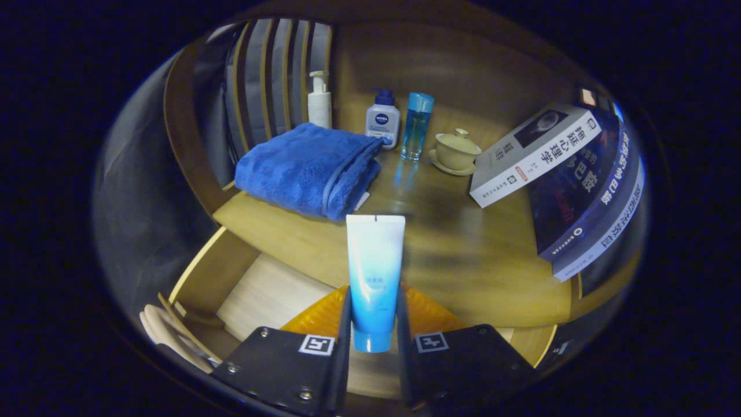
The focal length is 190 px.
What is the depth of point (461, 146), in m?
0.253
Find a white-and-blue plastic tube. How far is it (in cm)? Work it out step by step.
Location: (374, 230)
Edge pixels: (350, 283), (399, 283)
Size in the image = 399 - 350 = 49 px
Actual size ≈ 3.2 cm
Distance = focal length × actual size / size in the image = 190 × 3.2 / 49 = 12.4 cm
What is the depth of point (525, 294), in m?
0.144
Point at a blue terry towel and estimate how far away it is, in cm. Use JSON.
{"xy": [310, 171], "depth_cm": 17.8}
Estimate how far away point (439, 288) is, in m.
0.156
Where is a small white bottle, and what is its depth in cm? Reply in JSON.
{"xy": [382, 114], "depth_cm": 27.9}
